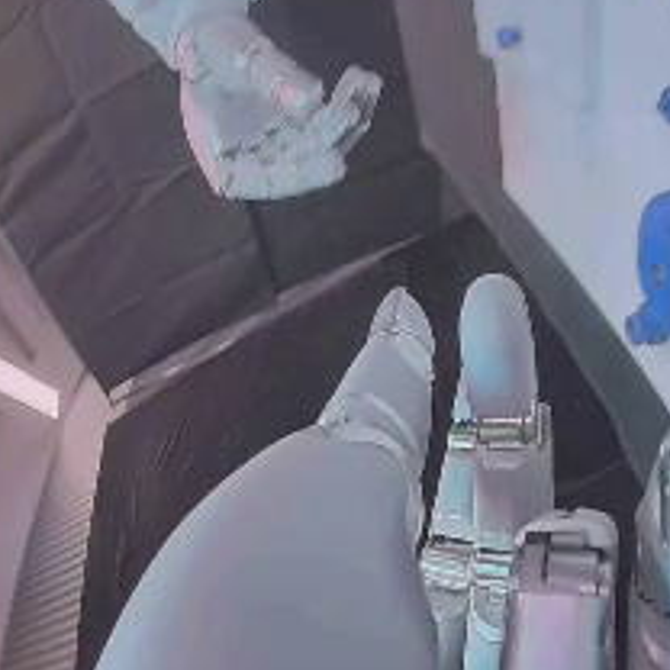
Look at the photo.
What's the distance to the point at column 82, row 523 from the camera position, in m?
1.267 metres
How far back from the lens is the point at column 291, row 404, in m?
1.123 metres
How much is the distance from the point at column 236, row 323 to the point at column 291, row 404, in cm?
47.0 centimetres
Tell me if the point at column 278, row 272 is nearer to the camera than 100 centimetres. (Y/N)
N
